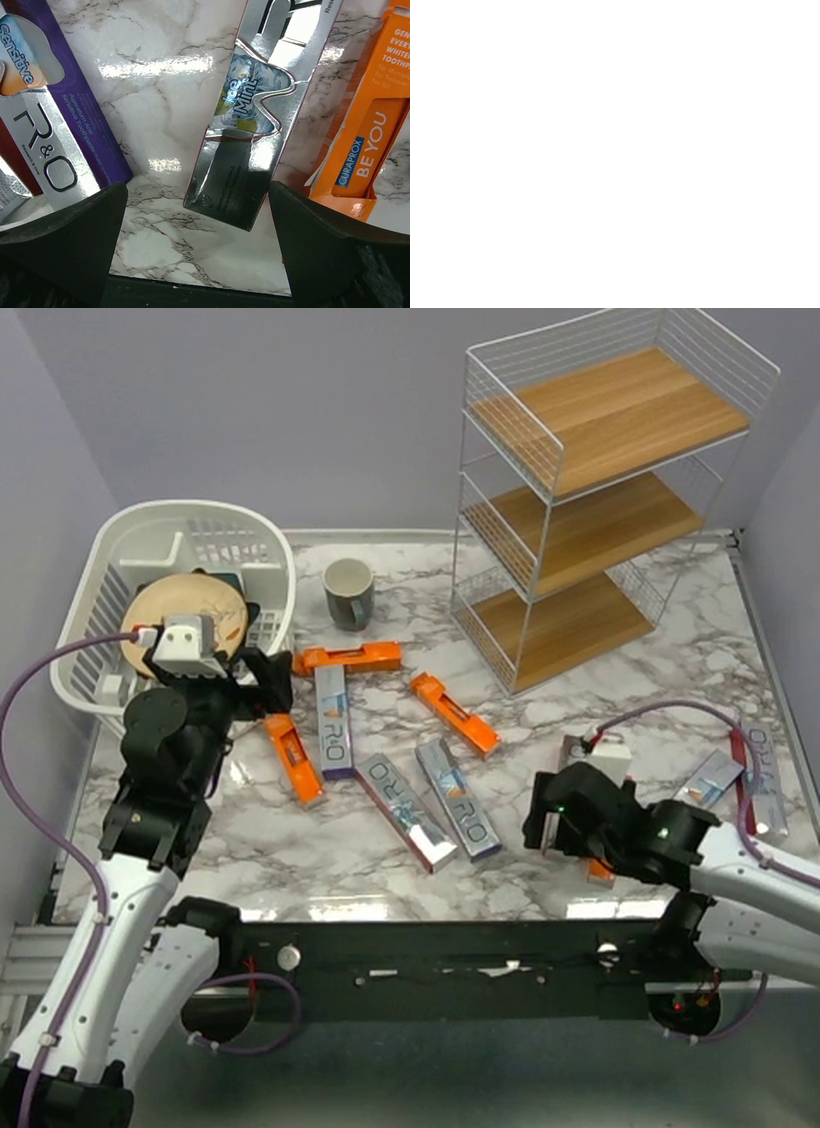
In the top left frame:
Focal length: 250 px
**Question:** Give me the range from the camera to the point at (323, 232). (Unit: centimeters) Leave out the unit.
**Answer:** 8.1

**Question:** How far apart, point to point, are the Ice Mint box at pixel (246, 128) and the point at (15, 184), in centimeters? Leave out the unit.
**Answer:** 17.4

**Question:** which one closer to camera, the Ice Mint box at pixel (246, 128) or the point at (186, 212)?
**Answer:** Ice Mint box at pixel (246, 128)

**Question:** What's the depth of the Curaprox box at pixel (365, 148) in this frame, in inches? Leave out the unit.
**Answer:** 5.9

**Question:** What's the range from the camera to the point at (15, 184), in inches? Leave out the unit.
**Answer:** 7.3

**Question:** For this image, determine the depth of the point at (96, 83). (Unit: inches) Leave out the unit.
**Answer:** 7.8

